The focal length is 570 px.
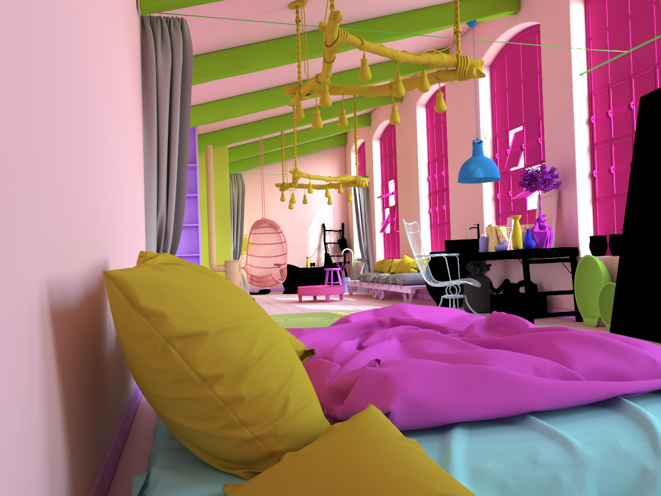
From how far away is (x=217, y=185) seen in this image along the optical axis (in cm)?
1123

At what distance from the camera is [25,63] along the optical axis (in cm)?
114

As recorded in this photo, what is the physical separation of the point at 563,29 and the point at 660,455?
599cm

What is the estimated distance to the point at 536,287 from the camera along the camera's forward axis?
6792 mm

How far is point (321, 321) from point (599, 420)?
196 inches

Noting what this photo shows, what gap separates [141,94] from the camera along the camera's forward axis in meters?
4.42

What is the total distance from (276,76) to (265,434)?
23.6 feet

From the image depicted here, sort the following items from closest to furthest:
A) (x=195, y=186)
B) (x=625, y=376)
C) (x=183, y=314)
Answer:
(x=183, y=314)
(x=625, y=376)
(x=195, y=186)

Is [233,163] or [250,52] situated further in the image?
[233,163]

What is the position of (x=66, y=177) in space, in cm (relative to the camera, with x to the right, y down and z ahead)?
(-69, -20, 150)

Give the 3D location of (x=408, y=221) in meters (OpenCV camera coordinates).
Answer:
(1.52, -0.65, 11.08)

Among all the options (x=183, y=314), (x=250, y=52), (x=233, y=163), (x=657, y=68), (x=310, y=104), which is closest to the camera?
(x=183, y=314)

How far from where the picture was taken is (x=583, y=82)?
20.9 ft

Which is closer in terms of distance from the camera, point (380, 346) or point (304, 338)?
point (380, 346)

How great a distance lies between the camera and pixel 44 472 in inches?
46.5

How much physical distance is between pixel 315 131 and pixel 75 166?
11469mm

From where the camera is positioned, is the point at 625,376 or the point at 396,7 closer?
the point at 625,376

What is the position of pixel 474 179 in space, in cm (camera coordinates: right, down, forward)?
(186, -96, 739)

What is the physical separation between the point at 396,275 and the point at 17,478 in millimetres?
8901

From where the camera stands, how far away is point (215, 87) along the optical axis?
7651 mm

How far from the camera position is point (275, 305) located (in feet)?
33.1

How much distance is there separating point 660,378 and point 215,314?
1.69 m

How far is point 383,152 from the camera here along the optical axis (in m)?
13.0
